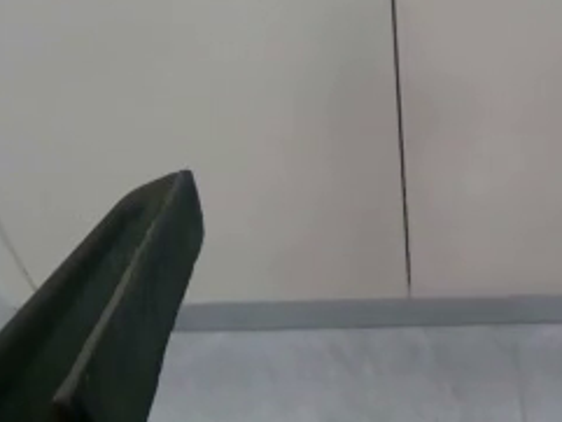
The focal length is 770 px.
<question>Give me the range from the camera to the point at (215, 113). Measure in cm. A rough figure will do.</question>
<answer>70cm</answer>
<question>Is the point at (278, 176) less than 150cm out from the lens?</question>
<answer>Yes</answer>
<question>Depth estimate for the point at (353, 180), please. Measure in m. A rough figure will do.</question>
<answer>0.73m</answer>
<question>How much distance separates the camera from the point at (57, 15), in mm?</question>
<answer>654mm</answer>
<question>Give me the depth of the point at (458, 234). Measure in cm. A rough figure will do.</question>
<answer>77cm</answer>
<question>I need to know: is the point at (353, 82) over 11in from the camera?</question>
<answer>Yes</answer>
